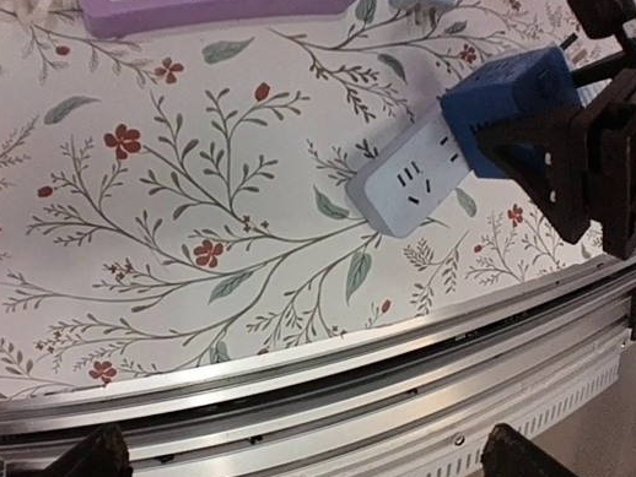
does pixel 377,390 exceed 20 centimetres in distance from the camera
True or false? True
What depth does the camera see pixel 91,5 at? 16.0 centimetres.
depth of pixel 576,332 Approximately 36.7 centimetres.
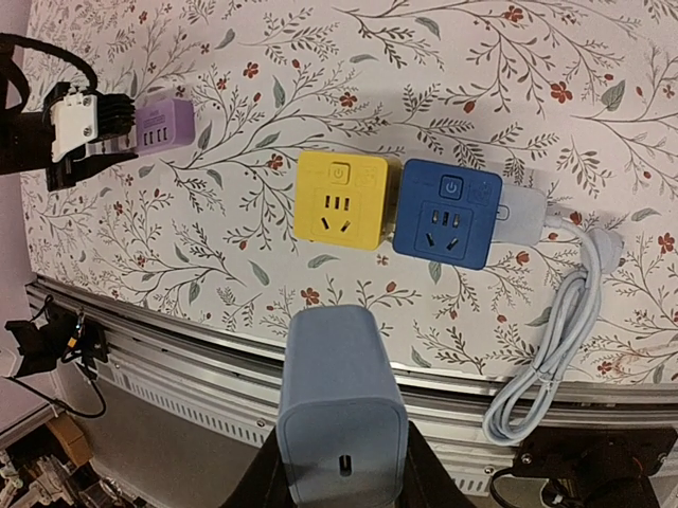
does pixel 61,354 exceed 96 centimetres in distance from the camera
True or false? False
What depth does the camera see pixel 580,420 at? 28.7 centimetres.
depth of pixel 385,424 Approximately 6.9 centimetres.
